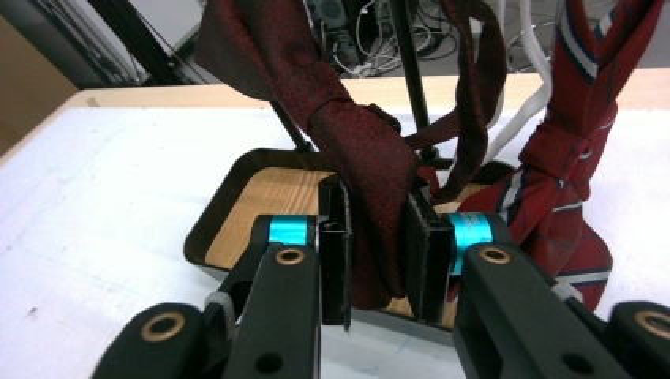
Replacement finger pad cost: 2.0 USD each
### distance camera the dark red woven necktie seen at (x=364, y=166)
3.7 inches.

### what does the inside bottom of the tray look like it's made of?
It looks like wood, or something with a wood-grain finish.

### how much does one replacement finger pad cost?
2.0 USD

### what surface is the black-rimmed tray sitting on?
a white tabletop

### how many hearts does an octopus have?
An octopus has three hearts.

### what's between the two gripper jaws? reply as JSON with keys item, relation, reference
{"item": "dark red necktie", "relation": "between", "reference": "gripper jaws"}

